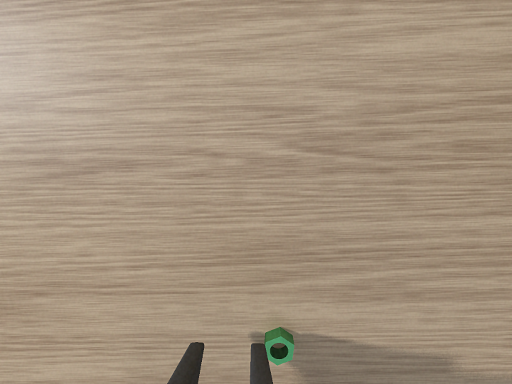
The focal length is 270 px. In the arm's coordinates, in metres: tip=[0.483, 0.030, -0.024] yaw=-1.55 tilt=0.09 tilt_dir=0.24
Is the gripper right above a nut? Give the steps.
Nut: at (281, 352)
Where the gripper would land: (232, 318)
Error right in the picture ≈ 0.023 m
Error up in the picture ≈ -0.014 m
Picture right, in the arm's axes = (cos(yaw), sin(yaw)) = (cos(-1.55), sin(-1.55)) = (0.021, -1.000)
Picture up, in the arm's axes = (-sin(yaw), cos(yaw)) = (1.000, 0.021)
Move = error right * picture right + error up * picture up = 0.023 * (0.021, -1.000) + (-0.014) * (1.000, 0.021) = (-0.014, -0.023) m
New position = tip + move = (0.483, 0.030) + (-0.014, -0.023) = (0.469, 0.007) m
Distance to move = sqrt((-0.014)^2 + (-0.023)^2) = 0.027 m
Lined up (within 0.02 m)? 0.027 >= 0.02, so no
